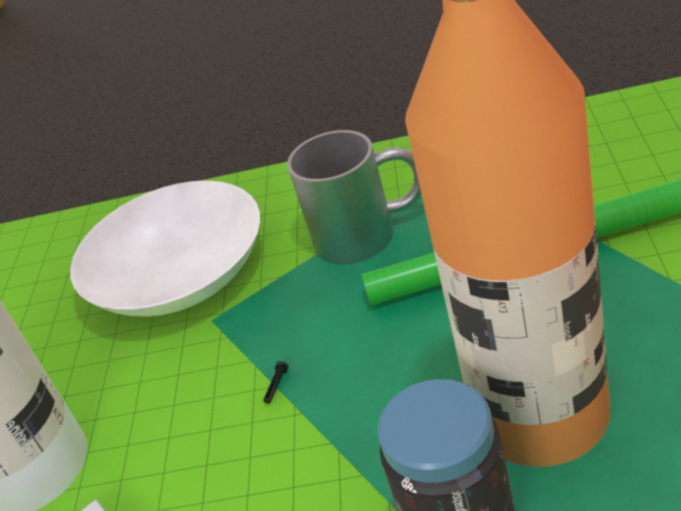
Query: the depth at the mug @ (348, 198), in centimeters? Format: JSON
Result: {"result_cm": 72.2}
Query: how far away is the bolt @ (275, 381) from the camera in this shot
Report lengths in centimeters. Format: JSON
Result: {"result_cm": 67.1}
Query: Tell me which of the spot at pixel (133, 205) and the spot at pixel (520, 415) sits nearer to the lens. Format: JSON
Result: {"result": "spot at pixel (520, 415)"}
